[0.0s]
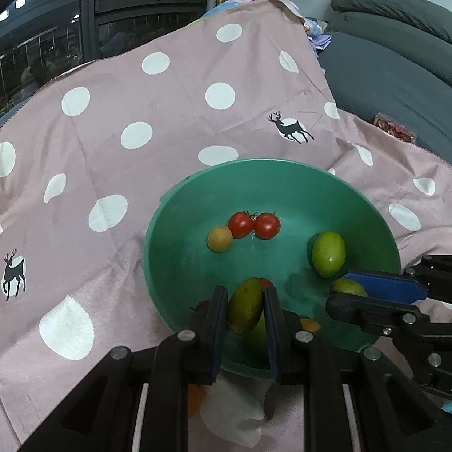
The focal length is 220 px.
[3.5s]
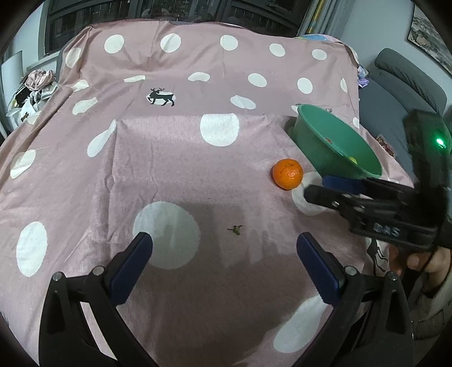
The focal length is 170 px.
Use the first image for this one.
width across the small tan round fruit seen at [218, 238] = 1.1 inches.
